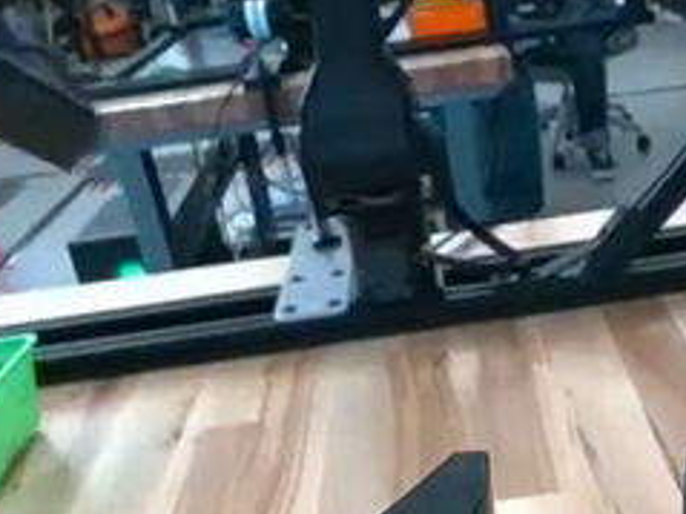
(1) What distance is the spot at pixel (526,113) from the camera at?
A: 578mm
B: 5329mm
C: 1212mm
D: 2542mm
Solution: D
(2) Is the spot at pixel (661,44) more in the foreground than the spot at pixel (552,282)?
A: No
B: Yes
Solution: A
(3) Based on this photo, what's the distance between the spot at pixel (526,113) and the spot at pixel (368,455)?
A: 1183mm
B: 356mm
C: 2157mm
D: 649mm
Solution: C
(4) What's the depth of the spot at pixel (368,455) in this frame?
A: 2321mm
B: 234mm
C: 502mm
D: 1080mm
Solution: C
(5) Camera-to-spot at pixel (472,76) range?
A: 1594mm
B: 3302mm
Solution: A
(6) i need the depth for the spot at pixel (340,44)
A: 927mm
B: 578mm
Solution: B
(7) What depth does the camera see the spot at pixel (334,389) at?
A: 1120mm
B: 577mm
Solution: B
